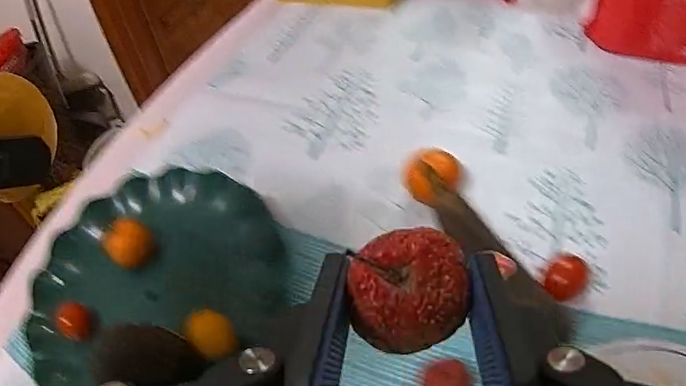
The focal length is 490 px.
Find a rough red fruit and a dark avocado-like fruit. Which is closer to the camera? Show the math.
Rough red fruit: at (407, 290), depth ≈ 10.5 cm
Dark avocado-like fruit: at (139, 352), depth ≈ 24.9 cm
Depths: 10.5 < 24.9
Answer: rough red fruit
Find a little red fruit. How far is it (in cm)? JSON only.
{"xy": [75, 317], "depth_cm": 29.3}
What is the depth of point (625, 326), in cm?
30.0
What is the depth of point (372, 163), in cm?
42.4
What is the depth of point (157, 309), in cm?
31.9
